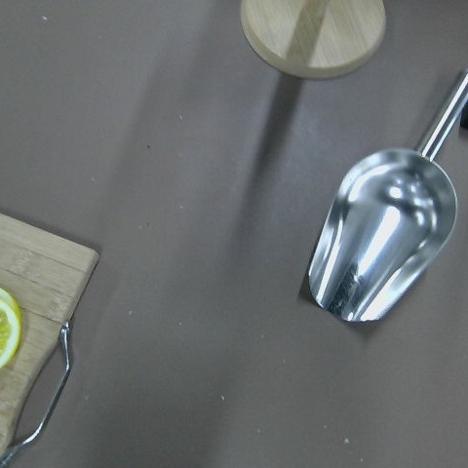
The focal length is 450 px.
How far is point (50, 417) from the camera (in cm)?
35.4
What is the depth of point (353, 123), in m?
0.437
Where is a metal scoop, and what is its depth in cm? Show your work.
Location: (392, 214)
Edges: (341, 318), (465, 70)
Size in the image = sqrt((465 - 341)^2 + (318 - 70)^2) = 277 px
Physical size ≈ 24.2 cm
Depth = focal length * physical size / size in the image = 450 * 24.2 / 277 = 39.3 cm
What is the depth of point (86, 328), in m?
0.375
